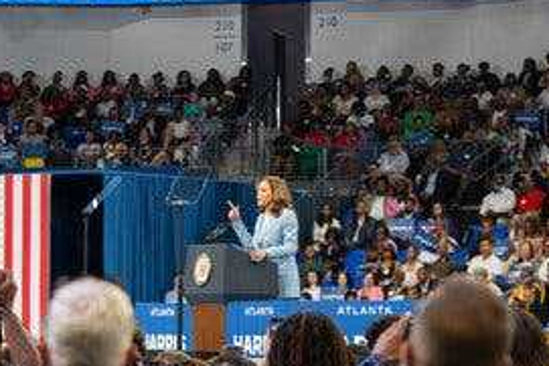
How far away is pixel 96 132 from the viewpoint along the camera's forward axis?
31060 millimetres

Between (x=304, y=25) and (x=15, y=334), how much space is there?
87.9 ft

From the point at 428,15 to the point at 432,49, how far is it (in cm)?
52

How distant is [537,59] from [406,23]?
88.7 inches

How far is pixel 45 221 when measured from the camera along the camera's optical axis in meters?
21.7

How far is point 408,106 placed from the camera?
1198 inches

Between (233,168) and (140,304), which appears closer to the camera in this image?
(140,304)

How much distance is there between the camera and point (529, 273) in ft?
72.4

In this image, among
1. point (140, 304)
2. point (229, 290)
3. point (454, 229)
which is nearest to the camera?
point (229, 290)

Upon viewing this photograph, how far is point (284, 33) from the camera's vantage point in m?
34.1

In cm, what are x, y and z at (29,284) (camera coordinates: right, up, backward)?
(-232, -96, -2151)

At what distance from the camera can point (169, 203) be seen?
25.6m

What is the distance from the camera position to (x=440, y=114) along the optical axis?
29641mm

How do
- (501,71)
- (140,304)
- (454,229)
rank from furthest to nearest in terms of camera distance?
(501,71) → (454,229) → (140,304)

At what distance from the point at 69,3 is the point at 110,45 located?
271 centimetres

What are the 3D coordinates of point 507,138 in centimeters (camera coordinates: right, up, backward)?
(290, 56, -2853)

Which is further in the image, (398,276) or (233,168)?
(233,168)

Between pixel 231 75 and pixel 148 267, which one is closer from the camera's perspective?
pixel 148 267

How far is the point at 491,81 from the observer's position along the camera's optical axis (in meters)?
30.2

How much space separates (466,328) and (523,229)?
65.1 ft

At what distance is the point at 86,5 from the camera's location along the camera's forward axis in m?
33.0

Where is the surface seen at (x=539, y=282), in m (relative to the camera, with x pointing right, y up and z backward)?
(2.50, -0.94, -21.62)

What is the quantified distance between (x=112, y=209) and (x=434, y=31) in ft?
33.7
